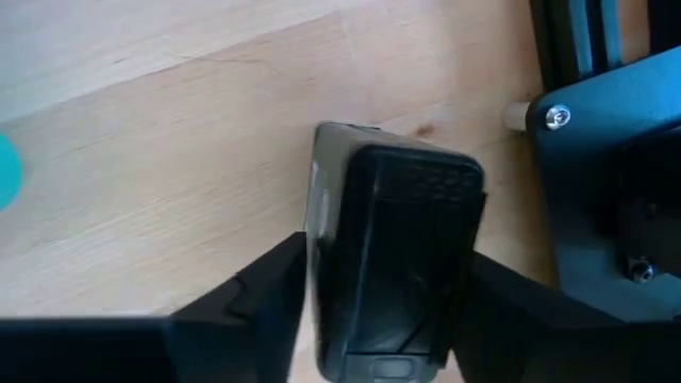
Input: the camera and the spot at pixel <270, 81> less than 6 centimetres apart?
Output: No.
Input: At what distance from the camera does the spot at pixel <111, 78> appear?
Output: 13.0 centimetres.
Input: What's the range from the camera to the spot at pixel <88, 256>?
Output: 14.4 centimetres.
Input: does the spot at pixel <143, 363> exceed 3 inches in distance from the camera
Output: No.
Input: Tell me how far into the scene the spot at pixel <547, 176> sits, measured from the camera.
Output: 13.9 centimetres.
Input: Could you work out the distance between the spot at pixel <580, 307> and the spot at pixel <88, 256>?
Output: 17.1 centimetres.
